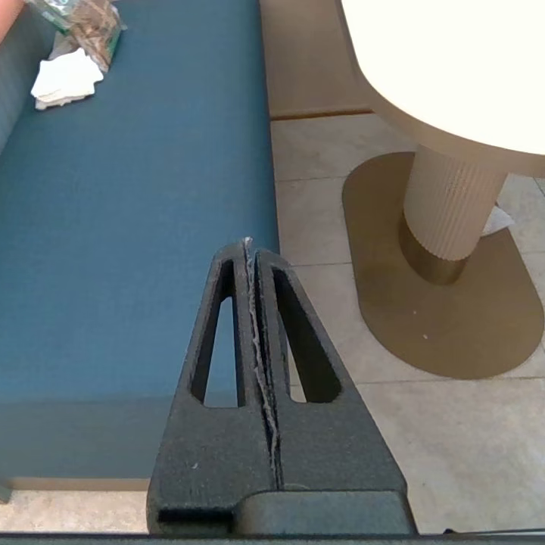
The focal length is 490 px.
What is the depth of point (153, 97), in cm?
98.8
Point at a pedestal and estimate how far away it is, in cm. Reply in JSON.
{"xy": [451, 307], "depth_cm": 106.0}
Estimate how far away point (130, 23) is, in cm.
121.6
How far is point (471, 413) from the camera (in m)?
0.919
